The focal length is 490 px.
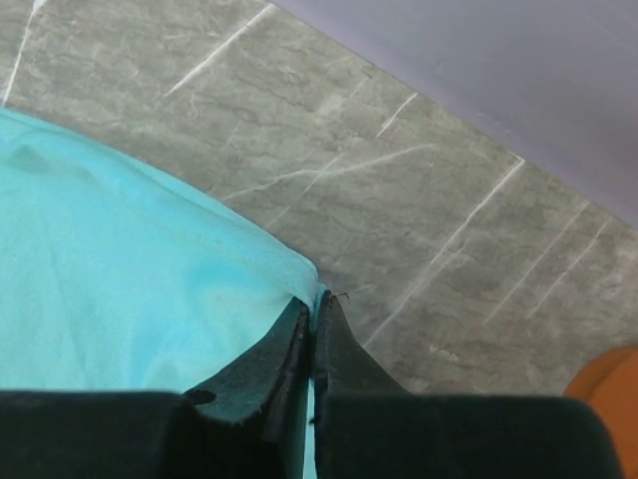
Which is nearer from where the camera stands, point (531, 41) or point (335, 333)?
point (335, 333)

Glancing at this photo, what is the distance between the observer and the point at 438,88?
0.244 metres

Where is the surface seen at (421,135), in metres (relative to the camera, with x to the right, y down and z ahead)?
(0.052, -0.052, 0.246)

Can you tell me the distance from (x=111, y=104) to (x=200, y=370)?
12.3 centimetres

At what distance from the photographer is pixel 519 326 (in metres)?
0.255

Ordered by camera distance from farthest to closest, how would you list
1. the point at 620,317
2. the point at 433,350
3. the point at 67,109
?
1. the point at 620,317
2. the point at 433,350
3. the point at 67,109

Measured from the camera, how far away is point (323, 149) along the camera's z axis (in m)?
0.236

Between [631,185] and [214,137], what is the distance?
211mm

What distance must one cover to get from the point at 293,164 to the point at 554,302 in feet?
0.518

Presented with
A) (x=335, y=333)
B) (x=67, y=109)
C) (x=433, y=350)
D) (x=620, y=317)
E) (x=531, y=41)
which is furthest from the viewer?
(x=620, y=317)

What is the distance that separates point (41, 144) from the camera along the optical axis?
20.2 centimetres

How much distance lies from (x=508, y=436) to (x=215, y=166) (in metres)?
0.209

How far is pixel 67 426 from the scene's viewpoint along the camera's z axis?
3.3cm

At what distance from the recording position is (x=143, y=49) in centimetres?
22.0

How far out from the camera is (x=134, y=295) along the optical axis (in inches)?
8.19

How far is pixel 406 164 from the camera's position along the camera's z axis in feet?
0.800

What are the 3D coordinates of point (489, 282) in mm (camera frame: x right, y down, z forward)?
(89, 22, 252)

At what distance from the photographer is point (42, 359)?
0.681 feet

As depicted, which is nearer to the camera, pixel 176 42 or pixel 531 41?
pixel 531 41

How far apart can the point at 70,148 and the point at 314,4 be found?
12.7cm

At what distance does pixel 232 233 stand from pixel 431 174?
0.106 meters

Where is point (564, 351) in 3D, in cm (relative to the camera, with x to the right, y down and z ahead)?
(13.4, 6.1, 26.0)

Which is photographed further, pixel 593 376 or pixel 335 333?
pixel 593 376
